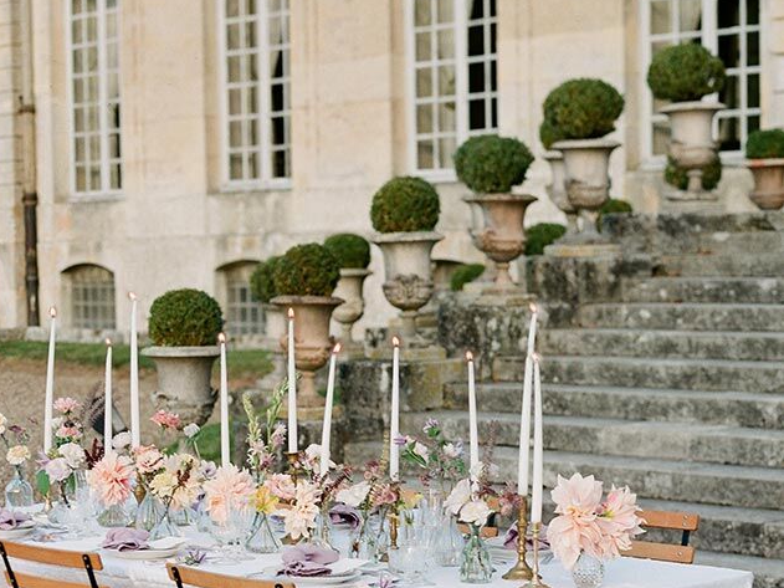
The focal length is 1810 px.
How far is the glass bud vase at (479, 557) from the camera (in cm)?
435.2
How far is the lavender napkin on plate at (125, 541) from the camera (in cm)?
479.3
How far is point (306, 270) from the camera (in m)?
9.062
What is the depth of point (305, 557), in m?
4.352
